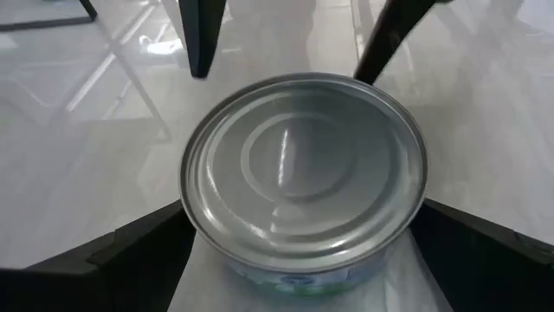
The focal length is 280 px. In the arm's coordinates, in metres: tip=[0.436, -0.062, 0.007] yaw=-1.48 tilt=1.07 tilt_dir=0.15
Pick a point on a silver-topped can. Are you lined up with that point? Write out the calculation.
Silver-topped can: at (302, 169)
Going straight down, the gripper lands at: (305, 207)
Error right in the image ~ 0.000 m
Error up in the image ~ 0.000 m
Image right, in the arm's axes = (cos(yaw), sin(yaw)) = (cos(-1.48), sin(-1.48)) = (0.091, -0.996)
Image up, in the arm's axes = (-sin(yaw), cos(yaw)) = (0.996, 0.091)
Move = error right * image right + error up * image up = 0.000 * (0.091, -0.996) + 0.000 * (0.996, 0.091) = (0.000, 0.000) m
New position = tip + move = (0.436, -0.062) + (0.000, 0.000) = (0.436, -0.062) m
Distance to move = sqrt(0.000**2 + 0.000**2) = 0.000 m
Lined up (within 0.02 m)? 0.000 < 0.02, so yes
